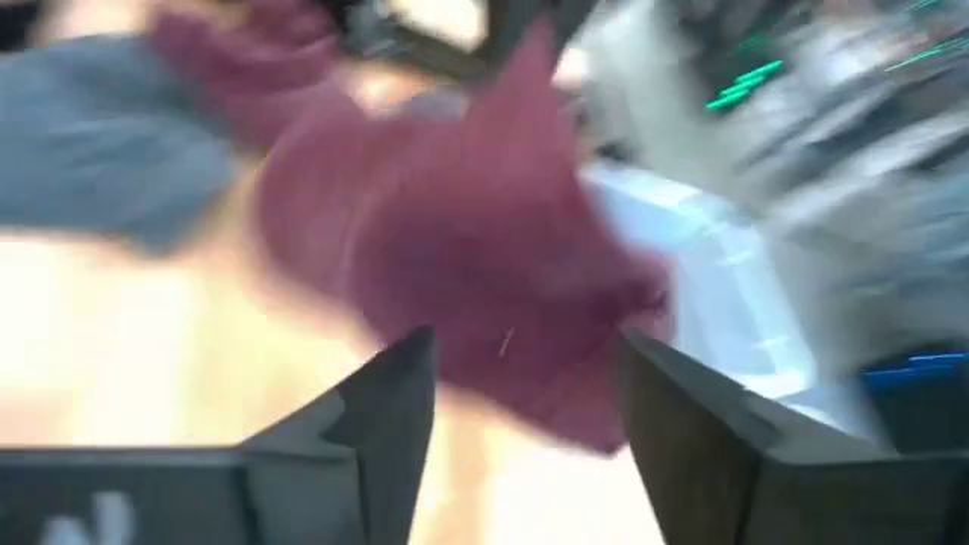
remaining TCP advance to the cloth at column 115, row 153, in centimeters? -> 25.6 cm
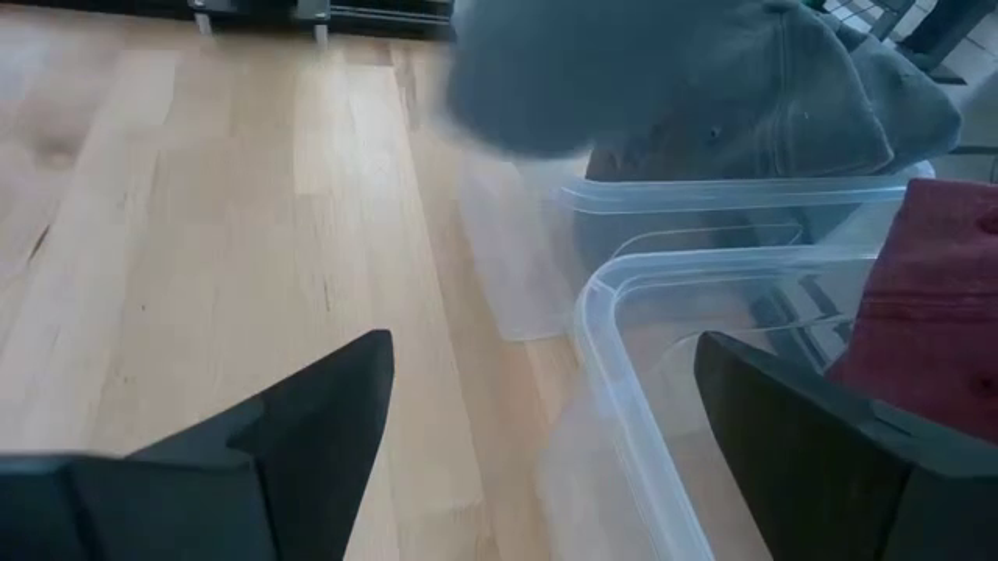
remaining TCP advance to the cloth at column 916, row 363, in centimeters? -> 7.9 cm
